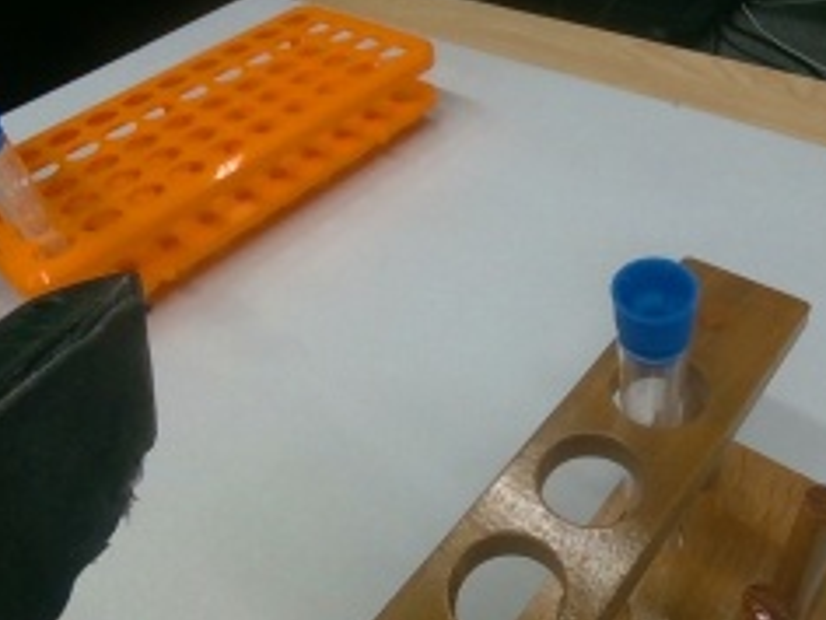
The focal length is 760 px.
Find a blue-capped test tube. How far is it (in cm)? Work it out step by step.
Pixel: (652, 285)
Edge pixels: (617, 341), (687, 341)
Size in the image = 687 - 617 = 70 px
Physical size ≈ 1.3 cm
Distance from the camera = focal length × physical size / size in the image = 760 × 1.3 / 70 = 14.1 cm
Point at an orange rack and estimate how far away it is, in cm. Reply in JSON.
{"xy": [169, 169], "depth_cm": 36.0}
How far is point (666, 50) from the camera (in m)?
0.516
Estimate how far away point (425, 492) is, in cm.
26.4
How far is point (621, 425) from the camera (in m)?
0.171
